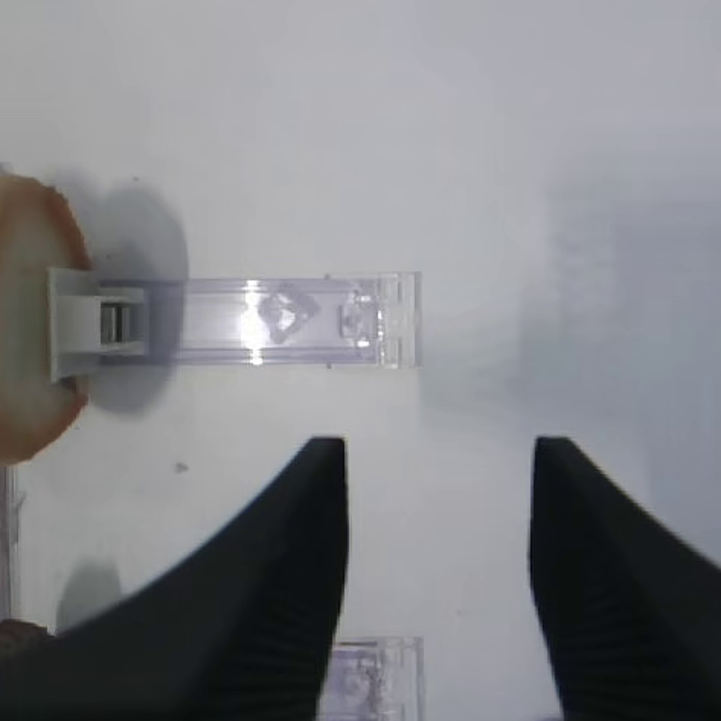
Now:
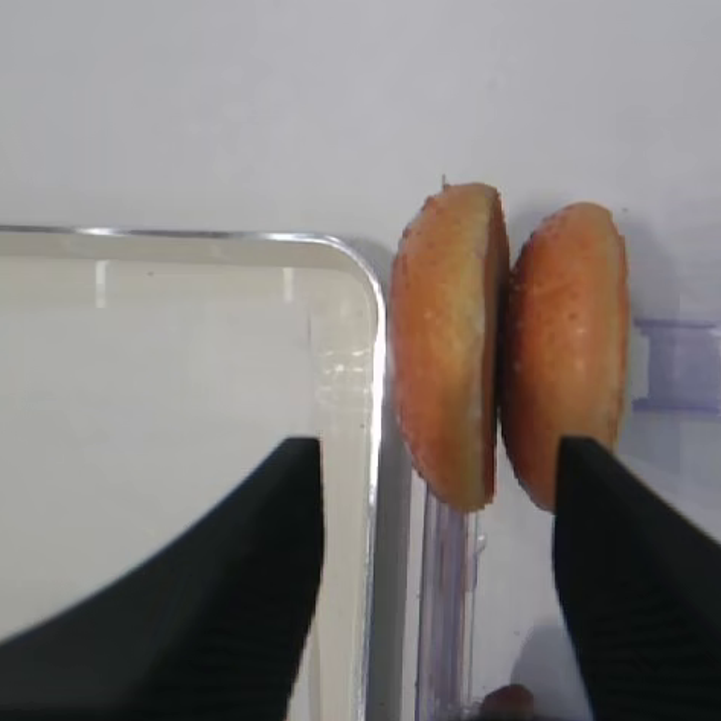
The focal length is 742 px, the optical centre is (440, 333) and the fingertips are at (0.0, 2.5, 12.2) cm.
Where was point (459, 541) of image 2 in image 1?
[0, 499]
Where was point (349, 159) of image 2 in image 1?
out of view
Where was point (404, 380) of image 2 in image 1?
out of view
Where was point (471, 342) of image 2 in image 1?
out of view
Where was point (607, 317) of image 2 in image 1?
out of view
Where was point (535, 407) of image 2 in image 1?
out of view
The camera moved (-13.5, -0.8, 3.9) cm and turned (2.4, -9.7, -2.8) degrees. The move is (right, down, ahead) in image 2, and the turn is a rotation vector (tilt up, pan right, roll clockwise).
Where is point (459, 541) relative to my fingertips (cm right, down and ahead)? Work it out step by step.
Match in image 1: (0, 499)
Lens distortion: small
Without the rotation = (0, 499) rotated by (-2.4, 9.7, 2.8) degrees = (145, 500)
Parallax in x = 145 - 459 = -314 px
Pixels from centre = 145 - 440 = -295 px
Depth = (focal length * move right - pixels from centre * move ahead) / parallax = (742 * (-13.5) - (-295) * 3.9) / (-314) = (-10017 - (-1150.5)) / (-314) = -8866.5 / (-314) = 28.2 cm
Right of the camera = (x - centre x) * depth / focal length = (459 - 440) * 28.2 / 742 = 0.7 cm
Down from the camera = (y - centre y) * depth / focal length = (541 - 333) * 28.2 / 742 = 7.9 cm
Offset = (right, down, depth) - fingertips = (0.7, 7.9, 28.2) - (0.0, 2.5, 12.2) = (0.7, 5.4, 16.0) cm
Between the fingers? no
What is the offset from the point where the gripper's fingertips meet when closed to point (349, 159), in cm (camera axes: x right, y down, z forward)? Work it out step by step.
Match in image 1: out of view, so can't triangulate
Estimated depth ~ 29.8 cm
Right of the camera = (x - centre x) * depth / focal length = (349 - 440) * 29.8 / 742 = -3.7 cm
Down from the camera = (y - centre y) * depth / focal length = (159 - 333) * 29.8 / 742 = -7.0 cm
Offset = (right, down, depth) - fingertips = (-3.7, -7.0, 29.8) - (0.0, 2.5, 12.2) = (-3.7, -9.5, 17.6) cm
Between the fingers? no
